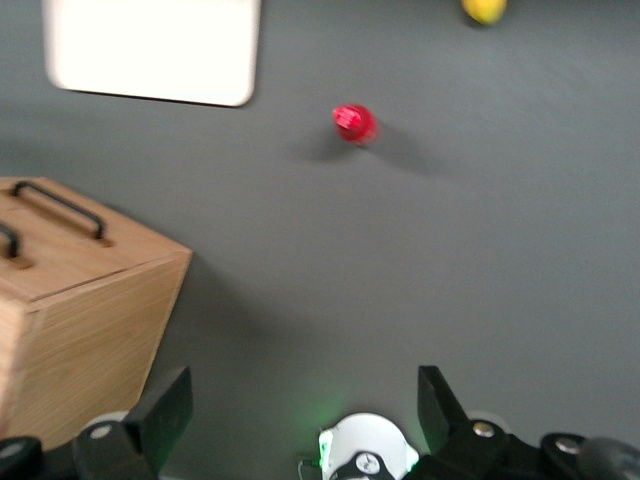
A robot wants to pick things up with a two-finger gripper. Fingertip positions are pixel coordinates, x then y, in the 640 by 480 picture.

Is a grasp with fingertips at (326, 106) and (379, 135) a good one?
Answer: Yes

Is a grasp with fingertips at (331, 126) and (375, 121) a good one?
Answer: Yes

